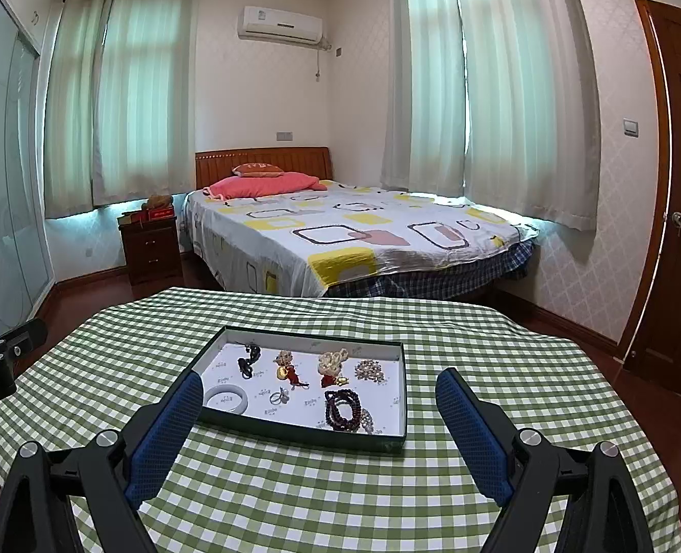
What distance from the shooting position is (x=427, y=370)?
50.1 cm

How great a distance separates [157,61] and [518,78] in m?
2.62

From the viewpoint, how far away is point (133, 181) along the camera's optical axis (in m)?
2.05

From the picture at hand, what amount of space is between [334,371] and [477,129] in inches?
70.56

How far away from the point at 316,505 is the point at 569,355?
1.863 feet

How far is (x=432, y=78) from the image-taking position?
178.1 cm

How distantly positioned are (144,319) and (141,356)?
162mm

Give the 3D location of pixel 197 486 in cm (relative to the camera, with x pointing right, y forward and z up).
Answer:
(-16.0, 27.3, -24.0)

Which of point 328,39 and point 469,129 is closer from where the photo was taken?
point 469,129

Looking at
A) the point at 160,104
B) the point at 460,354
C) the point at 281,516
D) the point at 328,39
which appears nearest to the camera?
the point at 281,516

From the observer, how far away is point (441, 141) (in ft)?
6.15

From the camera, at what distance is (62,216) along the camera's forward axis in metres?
1.72

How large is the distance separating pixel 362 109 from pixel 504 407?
2.74 meters

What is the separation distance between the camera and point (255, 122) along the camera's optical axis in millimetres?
2600

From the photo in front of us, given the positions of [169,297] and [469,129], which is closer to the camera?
[169,297]

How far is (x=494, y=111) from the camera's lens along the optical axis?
4.979 ft

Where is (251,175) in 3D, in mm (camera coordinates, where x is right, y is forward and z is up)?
(-696, 2330, 803)

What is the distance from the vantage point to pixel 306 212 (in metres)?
1.49

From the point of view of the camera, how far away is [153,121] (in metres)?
1.99

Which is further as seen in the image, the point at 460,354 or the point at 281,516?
the point at 460,354

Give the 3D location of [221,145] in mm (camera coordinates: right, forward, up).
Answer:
(-1035, 2478, 1178)

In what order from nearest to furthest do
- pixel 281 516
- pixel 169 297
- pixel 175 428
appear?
1. pixel 175 428
2. pixel 281 516
3. pixel 169 297

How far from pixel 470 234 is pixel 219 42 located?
2.66 metres
